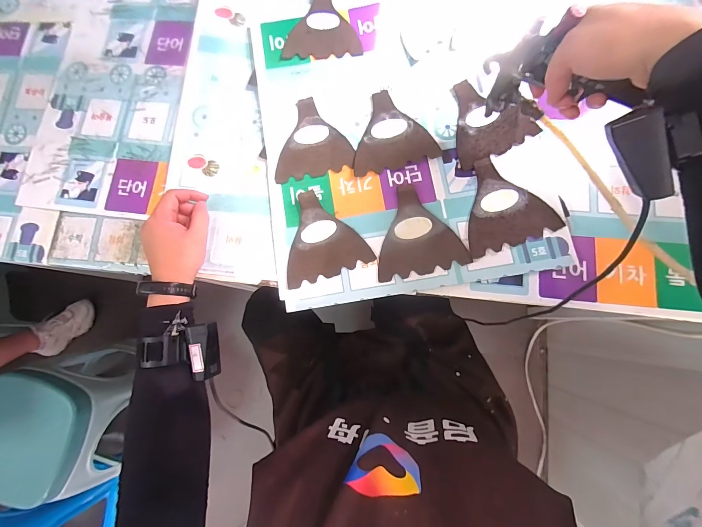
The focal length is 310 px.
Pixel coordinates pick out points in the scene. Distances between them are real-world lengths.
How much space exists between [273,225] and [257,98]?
0.662ft

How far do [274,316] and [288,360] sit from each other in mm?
112

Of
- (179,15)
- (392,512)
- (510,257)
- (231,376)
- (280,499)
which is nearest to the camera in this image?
(392,512)

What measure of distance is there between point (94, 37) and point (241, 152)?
1.122ft

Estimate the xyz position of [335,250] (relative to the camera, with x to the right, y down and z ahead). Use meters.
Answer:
(-0.021, -0.017, 0.425)

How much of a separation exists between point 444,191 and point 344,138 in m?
0.160

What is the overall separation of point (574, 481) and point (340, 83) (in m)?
1.179

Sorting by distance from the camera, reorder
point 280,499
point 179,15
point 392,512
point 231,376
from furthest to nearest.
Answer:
point 231,376 > point 179,15 > point 280,499 > point 392,512

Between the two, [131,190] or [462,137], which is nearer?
[462,137]

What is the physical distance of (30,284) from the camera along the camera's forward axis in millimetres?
1353

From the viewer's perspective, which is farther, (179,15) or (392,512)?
(179,15)

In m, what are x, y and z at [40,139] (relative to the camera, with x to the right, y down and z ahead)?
(-0.503, -0.201, 0.504)

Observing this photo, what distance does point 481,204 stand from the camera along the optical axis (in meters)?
0.414

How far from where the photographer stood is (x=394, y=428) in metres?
0.336

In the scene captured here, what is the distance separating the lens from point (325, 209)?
434 millimetres

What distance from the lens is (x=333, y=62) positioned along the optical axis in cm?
46.7

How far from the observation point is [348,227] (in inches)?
16.92

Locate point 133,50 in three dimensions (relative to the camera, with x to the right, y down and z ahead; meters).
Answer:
(-0.361, -0.354, 0.516)

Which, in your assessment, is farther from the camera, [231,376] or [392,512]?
[231,376]

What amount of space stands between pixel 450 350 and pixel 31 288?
177.2 cm

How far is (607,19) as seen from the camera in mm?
246

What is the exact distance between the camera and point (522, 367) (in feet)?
3.415

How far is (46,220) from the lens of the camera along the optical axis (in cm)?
49.8
